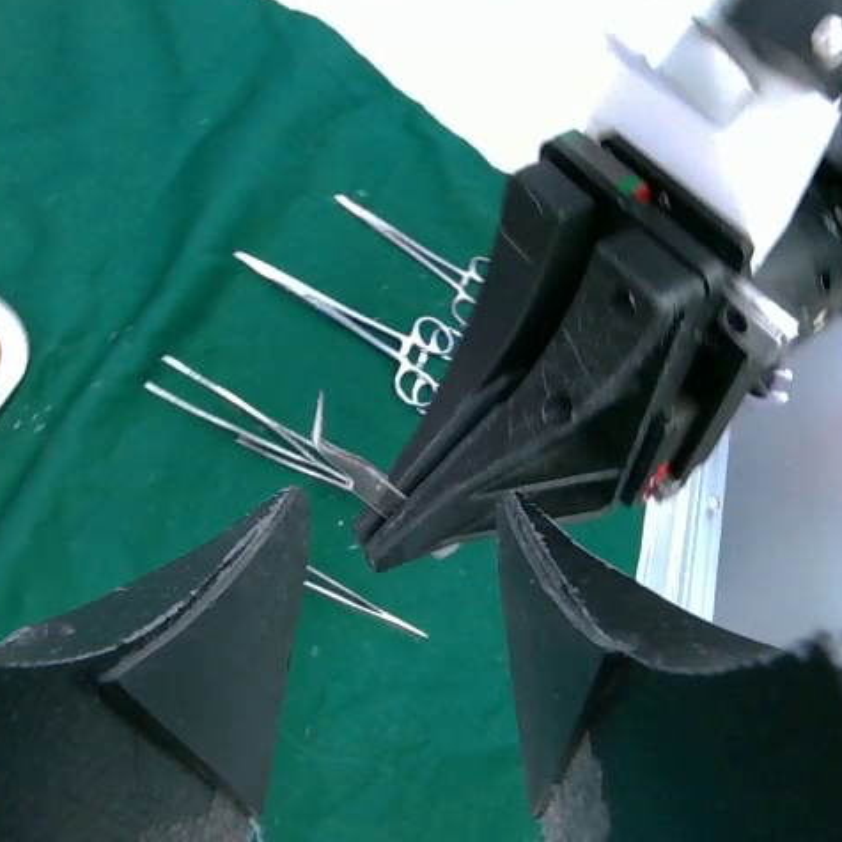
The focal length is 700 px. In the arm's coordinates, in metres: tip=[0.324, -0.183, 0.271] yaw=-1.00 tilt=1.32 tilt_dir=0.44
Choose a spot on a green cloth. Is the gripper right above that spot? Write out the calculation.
Green cloth: at (73, 149)
Spot straight below the gripper: (193, 626)
Gap right in the image ≈ -0.110 m
Gap up in the image ≈ 0.267 m
Image right, in the arm's axes = (cos(yaw), sin(yaw)) = (cos(-1.00), sin(-1.00)) = (0.540, -0.841)
Image up, in the arm's axes = (-sin(yaw), cos(yaw)) = (0.841, 0.540)
Move = gap right × image right + gap up × image up = -0.110 × (0.540, -0.841) + 0.267 × (0.841, 0.540) = (0.165, 0.237) m
Target = tip + move = (0.324, -0.183) + (0.165, 0.237) = (0.489, 0.054) m
Distance to move = √(0.165² + 0.237²) = 0.289 m
Lined up (within 0.02 m)? 0.289 ≥ 0.02, so no
